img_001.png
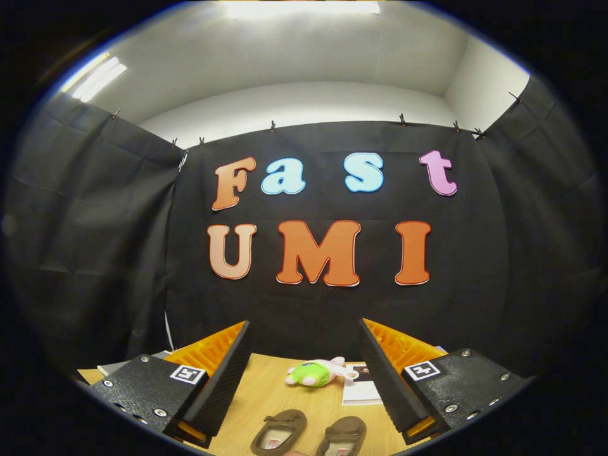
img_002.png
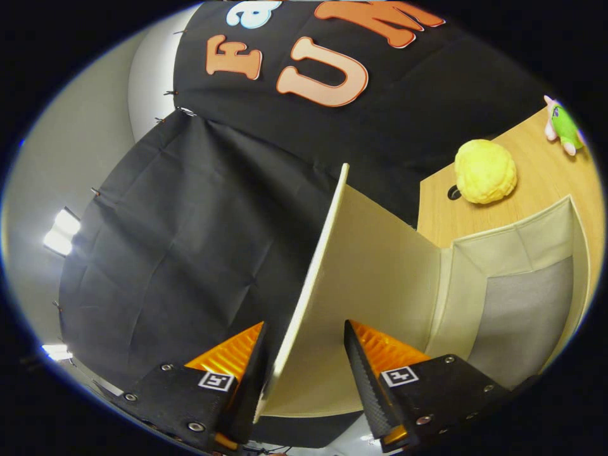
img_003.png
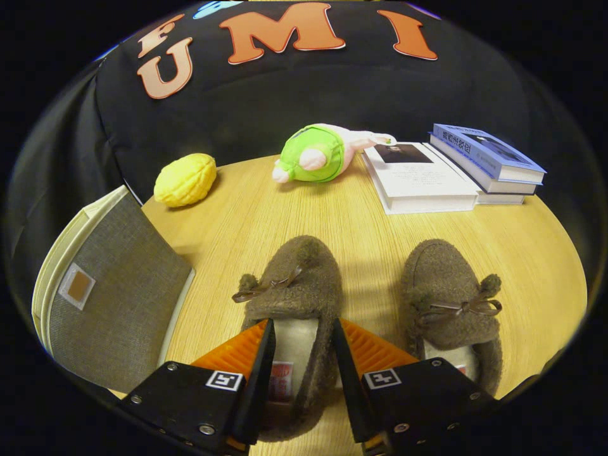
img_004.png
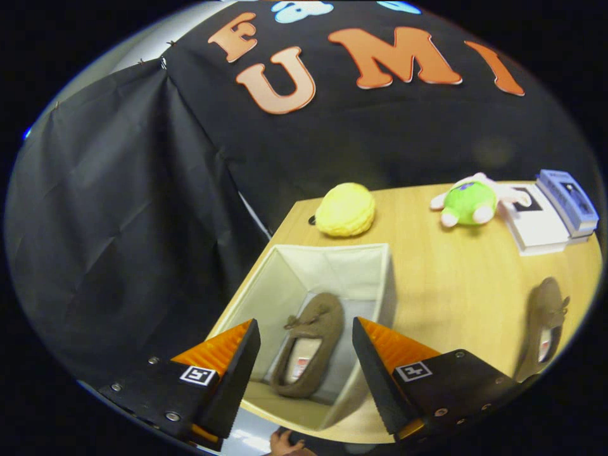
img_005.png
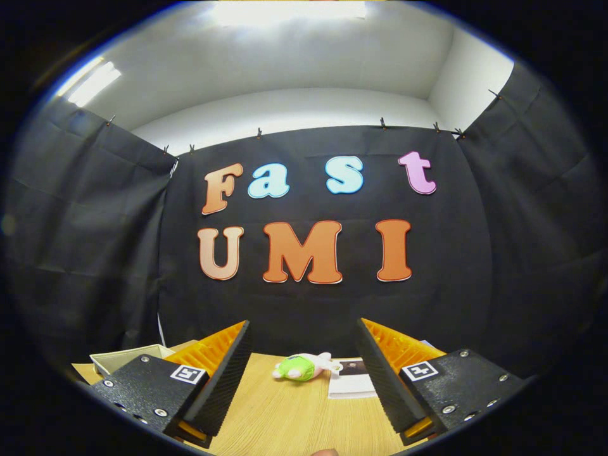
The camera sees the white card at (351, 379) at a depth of 44 centimetres.
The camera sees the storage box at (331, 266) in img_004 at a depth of 30 centimetres.
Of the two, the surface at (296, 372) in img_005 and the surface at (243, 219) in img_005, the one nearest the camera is the surface at (296, 372) in img_005.
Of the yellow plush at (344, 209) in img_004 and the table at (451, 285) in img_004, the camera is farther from the yellow plush.
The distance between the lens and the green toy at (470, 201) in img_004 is 33 centimetres.
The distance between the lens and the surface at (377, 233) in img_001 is 85 centimetres.
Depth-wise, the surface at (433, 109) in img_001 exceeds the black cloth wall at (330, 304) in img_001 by 51 centimetres.
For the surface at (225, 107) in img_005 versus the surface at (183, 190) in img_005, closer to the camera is the surface at (183, 190) in img_005.
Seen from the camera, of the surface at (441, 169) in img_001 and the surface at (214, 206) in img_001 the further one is the surface at (214, 206) in img_001.
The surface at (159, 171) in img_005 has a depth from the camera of 123 centimetres.
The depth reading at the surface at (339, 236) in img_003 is 29 centimetres.
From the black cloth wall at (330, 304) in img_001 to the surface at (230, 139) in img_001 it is 131 centimetres.
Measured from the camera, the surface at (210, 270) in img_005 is 101 centimetres away.
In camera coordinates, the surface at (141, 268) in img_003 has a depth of 18 centimetres.
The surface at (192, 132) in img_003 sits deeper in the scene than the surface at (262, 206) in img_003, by 24 centimetres.
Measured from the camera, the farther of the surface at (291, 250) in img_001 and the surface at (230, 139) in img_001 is the surface at (230, 139) in img_001.
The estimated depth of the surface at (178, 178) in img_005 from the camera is 127 centimetres.
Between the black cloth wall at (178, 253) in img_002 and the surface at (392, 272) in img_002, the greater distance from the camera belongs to the black cloth wall at (178, 253) in img_002.
